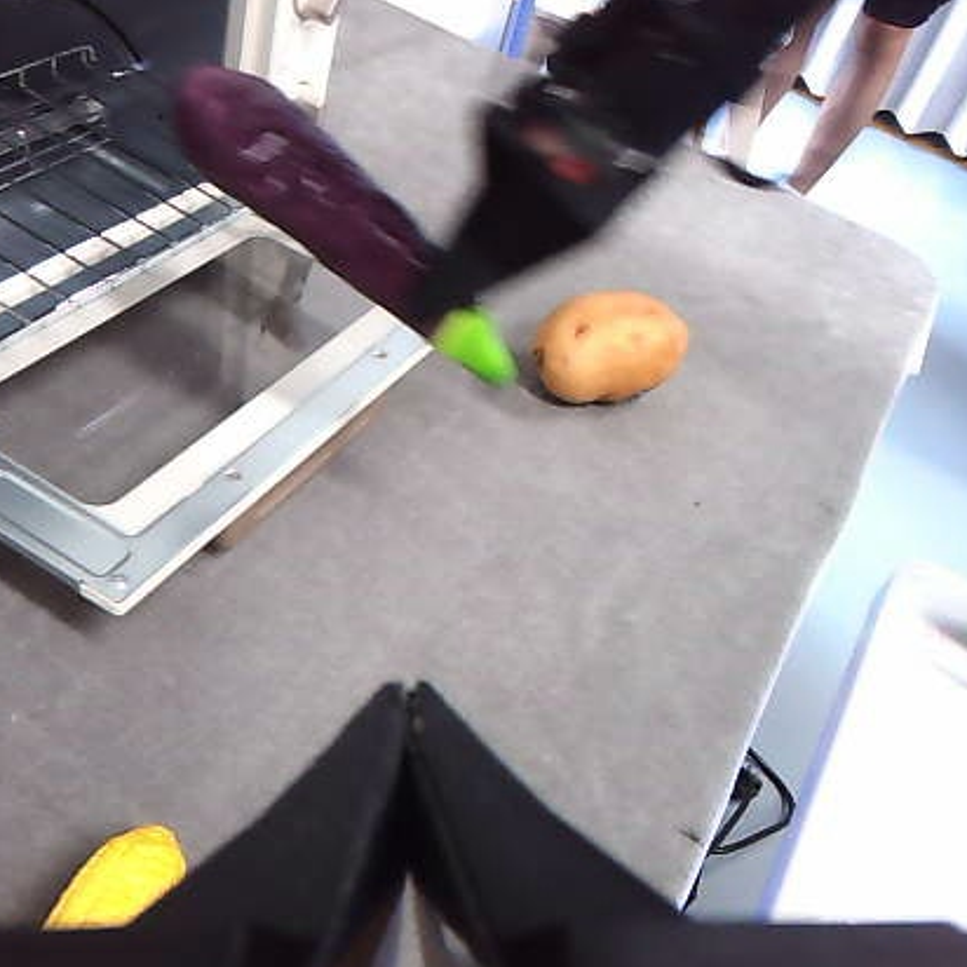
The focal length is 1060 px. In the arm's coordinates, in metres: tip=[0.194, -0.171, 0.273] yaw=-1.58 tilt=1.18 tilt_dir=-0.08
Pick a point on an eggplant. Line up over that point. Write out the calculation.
Eggplant: pixel (306, 188)
Where the gripper would land: below the image
Error right in the image: about -0.024 m
Error up in the image: about 0.305 m
Image right, in the arm's axes = (cos(yaw), sin(yaw)) = (cos(-1.58), sin(-1.58)) = (-0.009, -1.000)
Image up, in the arm's axes = (-sin(yaw), cos(yaw)) = (1.000, -0.009)
Move = error right * image right + error up * image up = -0.024 * (-0.009, -1.000) + 0.305 * (1.000, -0.009) = (0.305, 0.021) m
Target = tip + move = (0.194, -0.171) + (0.305, 0.021) = (0.499, -0.150) m
Distance to move = sqrt(0.305^2 + 0.021^2) = 0.306 m
Lined up before moving (within 0.02 m)? 0.306 >= 0.02, so no
